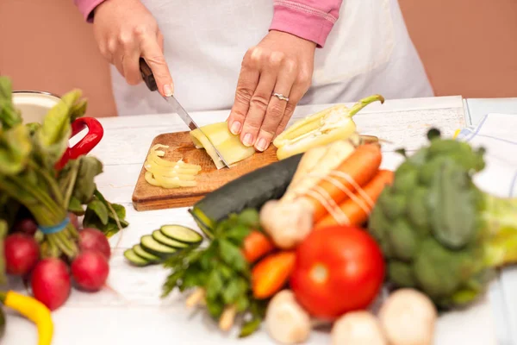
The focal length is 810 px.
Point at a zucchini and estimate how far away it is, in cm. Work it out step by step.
Position in the image: (245, 193)
Edges: (195, 219), (302, 154)
Size in pixels = sqrt((302 - 195)^2 + (219 - 154)^2) = 125 px
True size ≈ 12.5 cm
Depth = focal length * true size / size in pixels = 810 * 12.5 / 125 = 81.0 cm
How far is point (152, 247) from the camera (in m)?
0.776
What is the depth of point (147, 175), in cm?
92.8
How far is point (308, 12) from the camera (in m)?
0.972
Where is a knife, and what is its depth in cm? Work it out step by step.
Position in the image: (173, 103)
Edges: (140, 58), (228, 166)
Size in pixels = sqrt((228 - 140)^2 + (166 - 58)^2) = 139 px
True size ≈ 17.4 cm
Depth = focal length * true size / size in pixels = 810 * 17.4 / 139 = 101.4 cm
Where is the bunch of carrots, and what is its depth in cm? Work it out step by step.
Position in the image: (328, 210)
Edges: (252, 280), (380, 159)
Size in pixels = sqrt((380 - 252)^2 + (280 - 159)^2) = 176 px
True size ≈ 16.2 cm
Depth = focal length * true size / size in pixels = 810 * 16.2 / 176 = 74.6 cm
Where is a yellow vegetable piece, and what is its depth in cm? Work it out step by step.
Position in the image: (320, 128)
Edges: (277, 151), (383, 98)
Size in pixels = sqrt((383 - 277)^2 + (151 - 98)^2) = 119 px
True size ≈ 14.0 cm
Depth = focal length * true size / size in pixels = 810 * 14.0 / 119 = 95.3 cm
